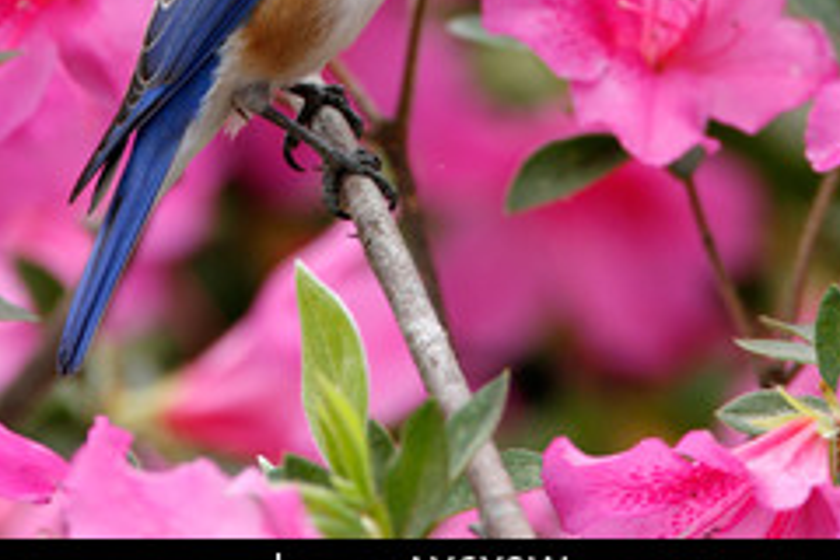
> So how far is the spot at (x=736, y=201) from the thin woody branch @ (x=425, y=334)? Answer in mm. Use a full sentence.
distance from the spot at (x=736, y=201) to the thin woody branch @ (x=425, y=334) is roughly 354 millimetres
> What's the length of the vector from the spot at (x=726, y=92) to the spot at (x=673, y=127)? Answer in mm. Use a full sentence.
The distance separating the spot at (x=726, y=92) and the spot at (x=673, y=127) is roughly 14 millimetres.
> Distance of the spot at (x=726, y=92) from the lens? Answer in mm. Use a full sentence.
Measured from the camera, the spot at (x=726, y=92) is 703 millimetres away.
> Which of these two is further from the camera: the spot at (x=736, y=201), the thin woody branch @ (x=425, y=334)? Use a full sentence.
Between the spot at (x=736, y=201) and the thin woody branch @ (x=425, y=334), the one lying at greater depth is the spot at (x=736, y=201).
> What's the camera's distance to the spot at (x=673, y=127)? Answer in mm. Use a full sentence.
The camera is separated from the spot at (x=673, y=127) by 695 millimetres.
